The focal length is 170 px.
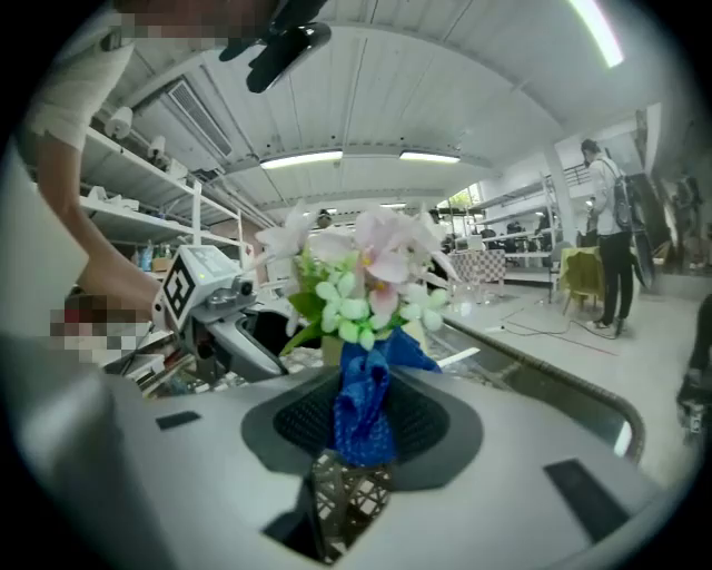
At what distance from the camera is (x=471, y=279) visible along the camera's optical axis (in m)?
2.26

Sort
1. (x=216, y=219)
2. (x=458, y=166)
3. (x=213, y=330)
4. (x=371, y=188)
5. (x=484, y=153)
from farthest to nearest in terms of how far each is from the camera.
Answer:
(x=371, y=188) → (x=458, y=166) → (x=484, y=153) → (x=216, y=219) → (x=213, y=330)

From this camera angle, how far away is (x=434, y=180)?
4.00 metres

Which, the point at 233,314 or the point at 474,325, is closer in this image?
the point at 233,314

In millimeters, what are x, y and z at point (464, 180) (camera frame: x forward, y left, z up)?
(3906, -2925, 2863)

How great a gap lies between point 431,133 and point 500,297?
2969 millimetres

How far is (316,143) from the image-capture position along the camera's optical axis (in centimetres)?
219.6

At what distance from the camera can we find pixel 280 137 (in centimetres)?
187.9

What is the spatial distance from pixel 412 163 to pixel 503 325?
3486 mm

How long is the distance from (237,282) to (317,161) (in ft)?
11.26

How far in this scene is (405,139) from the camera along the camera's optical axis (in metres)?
2.35

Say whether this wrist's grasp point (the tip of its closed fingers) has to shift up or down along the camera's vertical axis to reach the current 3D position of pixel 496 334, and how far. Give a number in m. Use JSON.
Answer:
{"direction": "down", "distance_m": 0.435}

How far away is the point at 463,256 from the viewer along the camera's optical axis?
7.763ft

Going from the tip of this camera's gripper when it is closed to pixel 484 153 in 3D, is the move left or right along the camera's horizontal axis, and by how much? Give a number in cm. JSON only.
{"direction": "right", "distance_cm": 266.8}

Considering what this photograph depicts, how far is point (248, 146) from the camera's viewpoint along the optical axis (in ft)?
5.88

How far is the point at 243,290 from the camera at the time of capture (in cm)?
18.5

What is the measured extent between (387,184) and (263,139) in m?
3.13

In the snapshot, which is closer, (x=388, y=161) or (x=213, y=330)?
(x=213, y=330)

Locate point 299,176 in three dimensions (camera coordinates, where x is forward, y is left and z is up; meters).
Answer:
(3.053, 1.276, 2.195)

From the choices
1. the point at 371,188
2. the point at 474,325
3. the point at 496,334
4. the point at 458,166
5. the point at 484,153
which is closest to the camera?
the point at 496,334

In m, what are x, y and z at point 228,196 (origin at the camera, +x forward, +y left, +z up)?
(2.408, 2.421, 1.561)

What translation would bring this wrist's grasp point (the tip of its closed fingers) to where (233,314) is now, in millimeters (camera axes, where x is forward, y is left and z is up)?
(50, 134, 17)

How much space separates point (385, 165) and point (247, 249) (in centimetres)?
315.2

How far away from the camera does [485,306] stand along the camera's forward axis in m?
2.03

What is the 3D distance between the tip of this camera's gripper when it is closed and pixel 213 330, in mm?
132

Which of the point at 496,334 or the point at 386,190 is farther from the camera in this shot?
the point at 386,190

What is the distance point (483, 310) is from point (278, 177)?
13.947ft
